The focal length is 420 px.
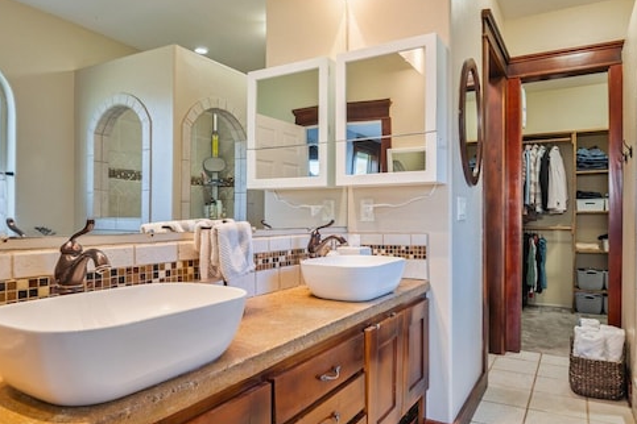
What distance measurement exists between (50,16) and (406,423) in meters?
2.06

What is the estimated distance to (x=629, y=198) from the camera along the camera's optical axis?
2565mm

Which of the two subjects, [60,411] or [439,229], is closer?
[60,411]

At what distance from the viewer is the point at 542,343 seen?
12.0 feet

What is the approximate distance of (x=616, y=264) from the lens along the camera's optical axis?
295 centimetres

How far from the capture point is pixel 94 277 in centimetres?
115

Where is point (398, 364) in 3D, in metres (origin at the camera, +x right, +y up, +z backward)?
(0.33, -0.62, -1.68)

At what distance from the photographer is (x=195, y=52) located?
4.91ft

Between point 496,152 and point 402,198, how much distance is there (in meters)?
1.54

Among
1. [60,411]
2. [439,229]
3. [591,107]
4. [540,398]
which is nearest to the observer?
[60,411]

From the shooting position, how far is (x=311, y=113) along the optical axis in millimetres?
2192

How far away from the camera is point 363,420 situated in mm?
1406

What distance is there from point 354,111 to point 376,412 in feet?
4.60

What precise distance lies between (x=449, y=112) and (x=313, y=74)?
71cm

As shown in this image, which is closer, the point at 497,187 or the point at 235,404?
the point at 235,404

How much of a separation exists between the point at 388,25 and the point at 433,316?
1509mm

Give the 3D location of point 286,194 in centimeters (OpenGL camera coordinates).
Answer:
(-15, 9, -211)

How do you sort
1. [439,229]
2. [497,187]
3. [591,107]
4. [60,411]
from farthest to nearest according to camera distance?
[591,107] → [497,187] → [439,229] → [60,411]

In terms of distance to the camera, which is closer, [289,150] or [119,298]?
[119,298]

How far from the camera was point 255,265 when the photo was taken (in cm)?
158

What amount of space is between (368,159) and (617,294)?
7.48 ft

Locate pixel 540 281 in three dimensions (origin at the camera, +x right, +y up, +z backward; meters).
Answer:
(2.56, -0.80, -4.73)

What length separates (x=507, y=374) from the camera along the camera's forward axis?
294cm
